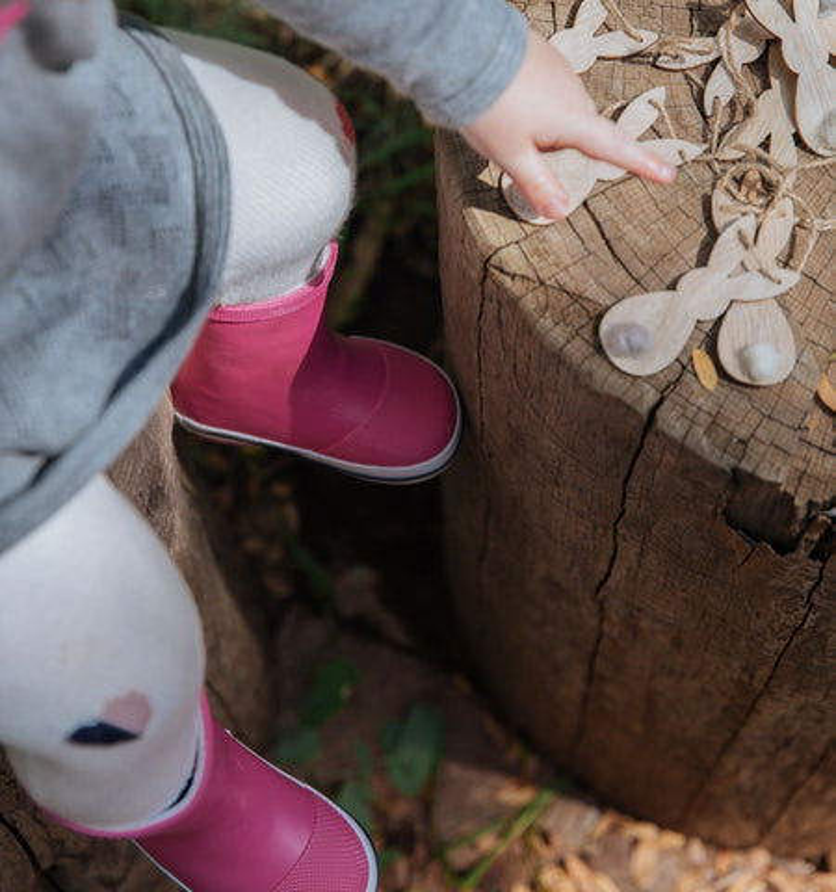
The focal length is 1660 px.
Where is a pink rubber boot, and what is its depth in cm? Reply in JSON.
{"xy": [316, 391], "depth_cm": 94.3}
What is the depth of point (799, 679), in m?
0.918
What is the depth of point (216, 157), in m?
0.753
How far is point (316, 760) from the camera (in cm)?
122.7
